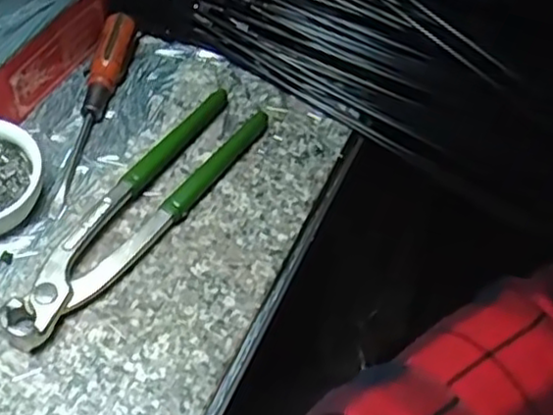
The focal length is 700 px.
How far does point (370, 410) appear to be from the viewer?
259 millimetres

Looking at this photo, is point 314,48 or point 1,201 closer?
point 1,201

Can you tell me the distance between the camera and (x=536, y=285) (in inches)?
12.82

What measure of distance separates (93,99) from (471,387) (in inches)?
10.64

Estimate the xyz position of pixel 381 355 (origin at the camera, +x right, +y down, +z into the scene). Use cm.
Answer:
(14.2, 20.0, 96.4)

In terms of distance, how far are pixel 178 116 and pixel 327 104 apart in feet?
0.325

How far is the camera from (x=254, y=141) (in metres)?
0.431

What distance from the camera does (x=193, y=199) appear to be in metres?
0.391

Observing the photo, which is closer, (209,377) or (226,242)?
(209,377)

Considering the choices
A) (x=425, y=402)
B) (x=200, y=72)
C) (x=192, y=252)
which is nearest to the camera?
(x=425, y=402)

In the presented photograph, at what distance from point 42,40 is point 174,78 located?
0.089 meters

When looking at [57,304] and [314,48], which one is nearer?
[57,304]

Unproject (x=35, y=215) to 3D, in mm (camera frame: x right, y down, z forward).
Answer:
(-133, 4, 375)

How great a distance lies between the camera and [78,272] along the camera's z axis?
358 mm

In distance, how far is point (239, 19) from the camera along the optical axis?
19.06 inches

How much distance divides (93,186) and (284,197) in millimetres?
111

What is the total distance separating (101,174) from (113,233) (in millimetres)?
42

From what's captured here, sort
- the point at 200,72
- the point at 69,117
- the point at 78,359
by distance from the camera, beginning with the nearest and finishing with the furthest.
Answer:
1. the point at 78,359
2. the point at 69,117
3. the point at 200,72

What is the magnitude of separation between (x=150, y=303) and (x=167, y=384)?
44mm

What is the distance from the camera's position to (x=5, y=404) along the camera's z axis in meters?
0.314

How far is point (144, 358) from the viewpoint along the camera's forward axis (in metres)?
0.337

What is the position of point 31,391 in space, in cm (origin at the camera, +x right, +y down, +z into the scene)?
(-11.4, 8.6, 31.9)

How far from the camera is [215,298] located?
1.189 feet
